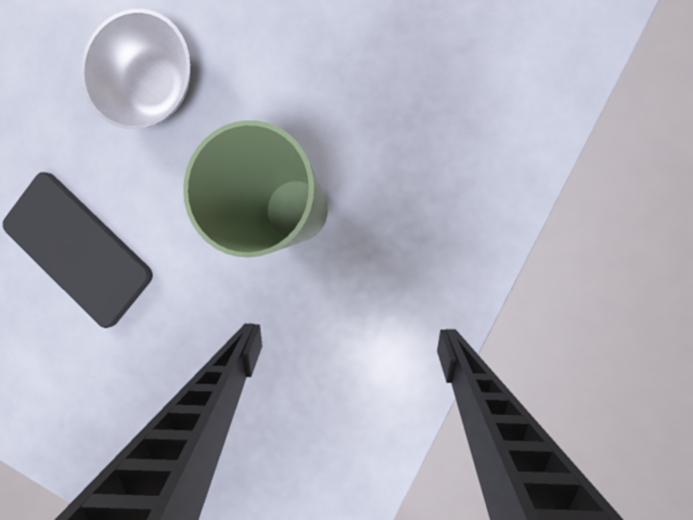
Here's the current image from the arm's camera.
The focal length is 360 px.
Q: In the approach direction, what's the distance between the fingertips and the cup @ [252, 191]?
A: 17.9 centimetres
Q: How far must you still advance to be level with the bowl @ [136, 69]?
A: 27.0 centimetres
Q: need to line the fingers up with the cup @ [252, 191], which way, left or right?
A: Left
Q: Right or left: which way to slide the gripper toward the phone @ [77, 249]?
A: Left
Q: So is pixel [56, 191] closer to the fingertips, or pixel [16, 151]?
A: Pixel [56, 191]
